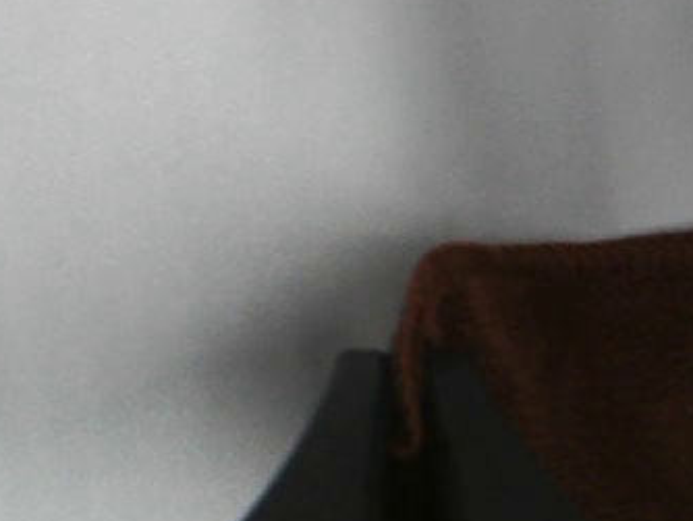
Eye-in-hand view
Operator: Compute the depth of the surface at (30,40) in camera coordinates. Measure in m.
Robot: 0.160
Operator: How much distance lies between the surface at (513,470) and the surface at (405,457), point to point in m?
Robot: 0.020
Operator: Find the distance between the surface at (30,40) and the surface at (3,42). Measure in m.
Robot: 0.004
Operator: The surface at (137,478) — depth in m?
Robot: 0.167
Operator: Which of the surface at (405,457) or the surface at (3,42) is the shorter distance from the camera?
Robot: surface at (405,457)
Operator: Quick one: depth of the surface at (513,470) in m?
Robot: 0.091
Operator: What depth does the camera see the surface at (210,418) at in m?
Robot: 0.165
